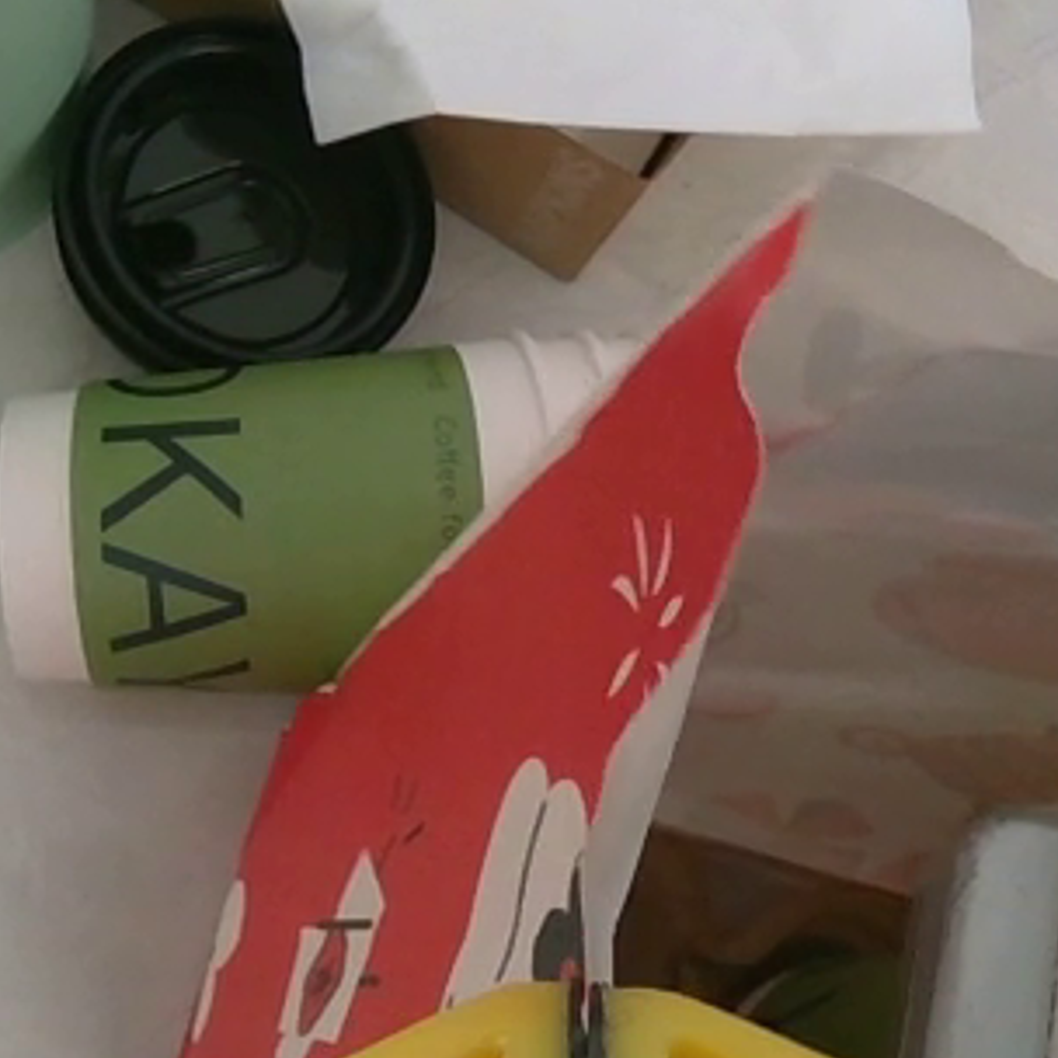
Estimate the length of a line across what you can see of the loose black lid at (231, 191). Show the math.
Real span ≈ 8.9 cm
Endpoints: (53, 209), (427, 172)
Span in pixels = √((427 - 53)² + (209 - 172)²) = 376 px
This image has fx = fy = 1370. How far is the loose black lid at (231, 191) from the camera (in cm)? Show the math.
Distance from the camera = focal length × real span / span in pixels = 1370 × 8.9 / 376 = 32.4 cm
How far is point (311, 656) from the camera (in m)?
0.284
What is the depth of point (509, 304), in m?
0.378
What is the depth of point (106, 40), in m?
0.355
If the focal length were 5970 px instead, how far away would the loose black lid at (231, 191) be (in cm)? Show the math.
Distance from the camera = focal length × real span / span in pixels = 5970 × 8.9 / 376 = 141.3 cm
